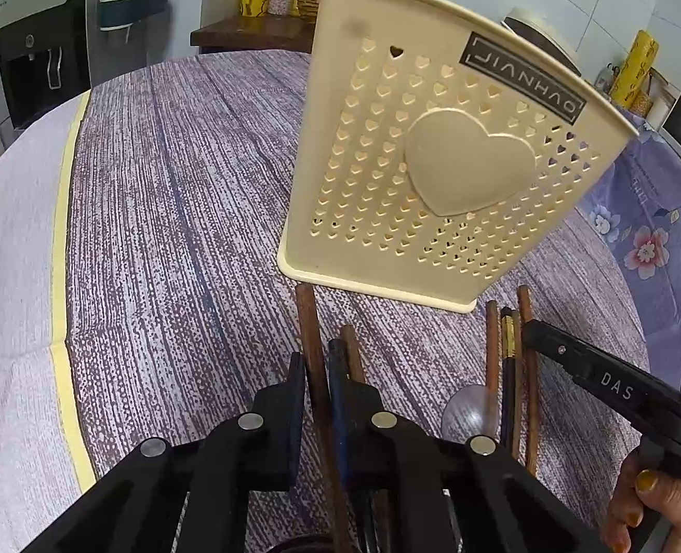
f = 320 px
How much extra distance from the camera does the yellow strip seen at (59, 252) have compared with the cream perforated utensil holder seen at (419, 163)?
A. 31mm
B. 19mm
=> A
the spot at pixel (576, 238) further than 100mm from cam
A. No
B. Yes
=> B
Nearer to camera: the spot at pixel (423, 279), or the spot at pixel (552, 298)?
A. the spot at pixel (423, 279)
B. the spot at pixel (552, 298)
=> A
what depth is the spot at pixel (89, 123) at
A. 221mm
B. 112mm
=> A
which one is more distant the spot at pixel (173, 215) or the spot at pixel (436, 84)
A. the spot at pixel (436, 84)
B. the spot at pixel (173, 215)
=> B
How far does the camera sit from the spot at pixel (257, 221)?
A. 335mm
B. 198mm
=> B
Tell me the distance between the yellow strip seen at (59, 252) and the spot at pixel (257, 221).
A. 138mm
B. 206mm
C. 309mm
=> A
